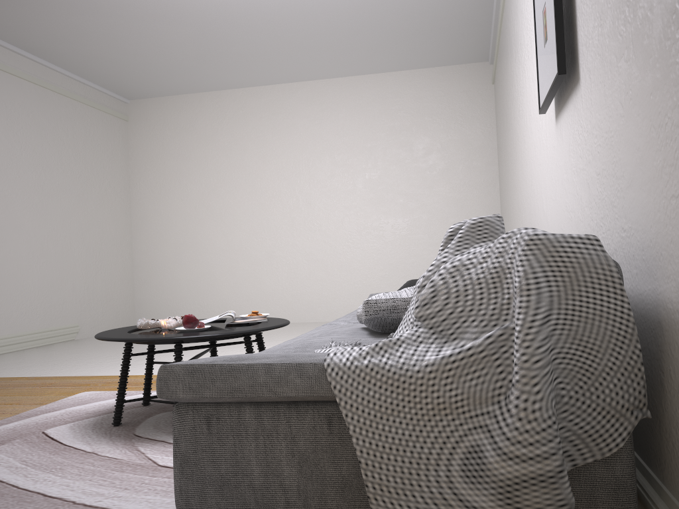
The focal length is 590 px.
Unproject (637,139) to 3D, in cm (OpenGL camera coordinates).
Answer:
(65, 27, -139)

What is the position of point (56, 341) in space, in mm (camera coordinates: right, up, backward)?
(-3471, -979, -6643)

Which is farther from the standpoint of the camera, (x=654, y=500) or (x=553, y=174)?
(x=553, y=174)

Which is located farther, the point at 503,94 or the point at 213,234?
the point at 213,234

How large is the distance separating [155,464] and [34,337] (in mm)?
4964

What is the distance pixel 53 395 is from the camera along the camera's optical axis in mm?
3611

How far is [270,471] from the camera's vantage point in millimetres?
1391

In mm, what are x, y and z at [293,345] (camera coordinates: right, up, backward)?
(-230, -299, -1940)

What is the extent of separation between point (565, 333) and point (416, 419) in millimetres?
370

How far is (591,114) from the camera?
6.13 ft

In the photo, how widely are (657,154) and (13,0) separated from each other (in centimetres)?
579

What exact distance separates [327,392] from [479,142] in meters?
6.53

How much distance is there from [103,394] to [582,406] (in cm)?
310

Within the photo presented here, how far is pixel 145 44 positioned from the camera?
634cm

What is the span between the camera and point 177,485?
143 cm

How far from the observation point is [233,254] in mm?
8004

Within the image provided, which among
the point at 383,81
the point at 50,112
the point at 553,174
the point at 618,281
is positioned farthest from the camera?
the point at 383,81

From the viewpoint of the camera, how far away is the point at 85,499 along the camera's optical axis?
1.86 metres

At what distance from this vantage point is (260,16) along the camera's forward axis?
5.76 meters

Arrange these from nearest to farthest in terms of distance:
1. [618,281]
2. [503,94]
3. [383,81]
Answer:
[618,281], [503,94], [383,81]

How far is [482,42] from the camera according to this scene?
676 cm

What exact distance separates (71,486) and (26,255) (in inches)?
200

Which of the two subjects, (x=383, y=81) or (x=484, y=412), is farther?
(x=383, y=81)
